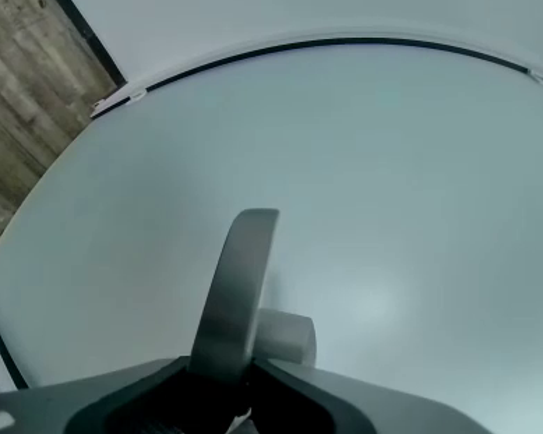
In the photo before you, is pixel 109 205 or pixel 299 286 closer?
pixel 299 286

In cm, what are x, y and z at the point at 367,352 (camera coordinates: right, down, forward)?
(6.6, 8.2, 11.7)

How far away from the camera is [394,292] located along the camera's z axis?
0.139 metres

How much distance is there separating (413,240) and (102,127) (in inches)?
32.53

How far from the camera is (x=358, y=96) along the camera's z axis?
12.48 inches

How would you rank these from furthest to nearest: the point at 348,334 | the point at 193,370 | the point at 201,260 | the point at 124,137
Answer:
the point at 124,137 > the point at 201,260 > the point at 348,334 > the point at 193,370

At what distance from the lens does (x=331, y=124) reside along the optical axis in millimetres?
276

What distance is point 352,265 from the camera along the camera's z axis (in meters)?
0.157

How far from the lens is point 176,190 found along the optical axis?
0.247 metres

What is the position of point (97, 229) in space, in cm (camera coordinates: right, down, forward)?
(-24.2, 0.8, 23.3)

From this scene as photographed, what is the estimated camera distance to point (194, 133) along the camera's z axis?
1.081ft

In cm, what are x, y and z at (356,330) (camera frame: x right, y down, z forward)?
(5.9, 7.2, 12.7)

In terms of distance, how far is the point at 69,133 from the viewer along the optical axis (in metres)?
0.616

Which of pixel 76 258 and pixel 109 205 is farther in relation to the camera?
pixel 109 205

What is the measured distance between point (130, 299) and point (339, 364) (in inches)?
7.36

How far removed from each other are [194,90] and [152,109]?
0.119 metres

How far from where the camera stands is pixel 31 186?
489 millimetres

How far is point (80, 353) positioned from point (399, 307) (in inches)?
11.31

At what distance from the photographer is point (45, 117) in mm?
513

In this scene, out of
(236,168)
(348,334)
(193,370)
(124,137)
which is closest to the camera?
(193,370)

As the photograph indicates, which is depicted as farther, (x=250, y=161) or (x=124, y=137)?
(x=124, y=137)

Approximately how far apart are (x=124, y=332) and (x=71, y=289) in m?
0.123

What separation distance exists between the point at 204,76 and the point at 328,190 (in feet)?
1.907
